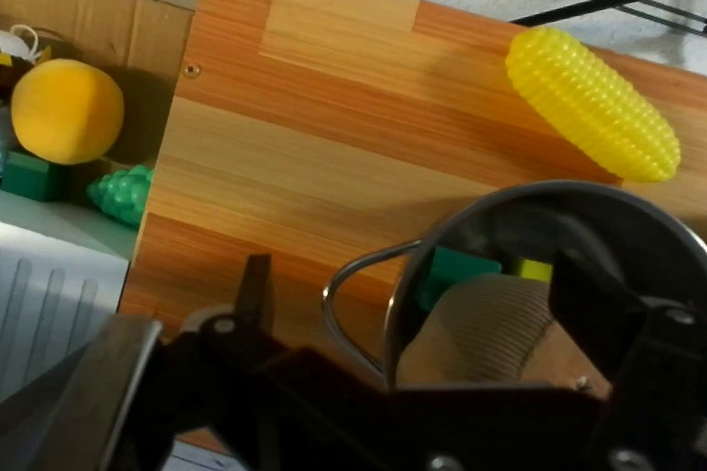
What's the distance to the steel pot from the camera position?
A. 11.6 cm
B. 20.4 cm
B. 20.4 cm
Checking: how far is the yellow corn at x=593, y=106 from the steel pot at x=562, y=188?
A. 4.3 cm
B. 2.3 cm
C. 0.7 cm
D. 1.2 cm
A. 4.3 cm
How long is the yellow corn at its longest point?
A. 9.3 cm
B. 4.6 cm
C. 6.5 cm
A. 9.3 cm
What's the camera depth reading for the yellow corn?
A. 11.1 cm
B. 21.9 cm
B. 21.9 cm
